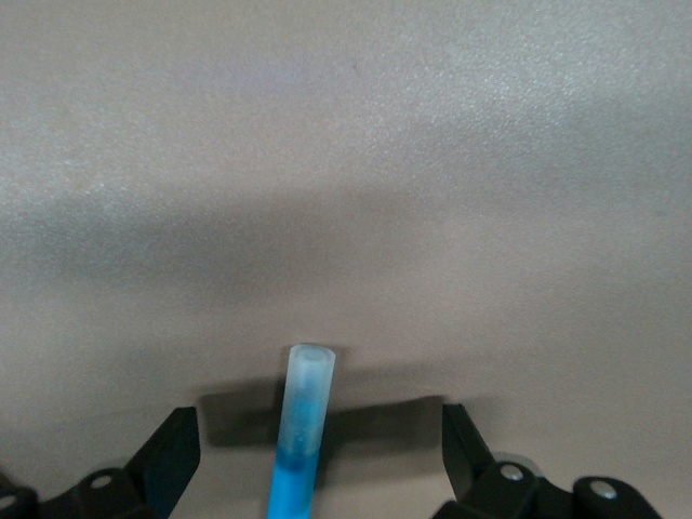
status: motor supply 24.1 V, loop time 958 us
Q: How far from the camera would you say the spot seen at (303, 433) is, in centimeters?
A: 13.9 cm
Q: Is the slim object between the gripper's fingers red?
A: No, it's blue.
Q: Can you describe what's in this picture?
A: A slim blue object with a paler, translucent end stands between two open black gripper fingers, in front of a plain greyish surface with soft shadows.
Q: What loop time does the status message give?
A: The loop time is 958 us.
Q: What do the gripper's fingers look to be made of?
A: Black plastic or metal
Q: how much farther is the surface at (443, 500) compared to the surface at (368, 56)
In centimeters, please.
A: 3.3 cm
